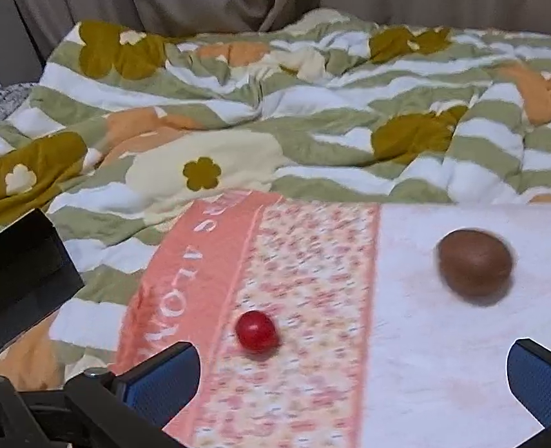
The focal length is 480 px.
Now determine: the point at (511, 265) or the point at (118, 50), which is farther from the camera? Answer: point at (118, 50)
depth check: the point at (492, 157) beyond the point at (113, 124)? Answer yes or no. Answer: No
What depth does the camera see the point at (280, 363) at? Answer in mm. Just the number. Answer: 334
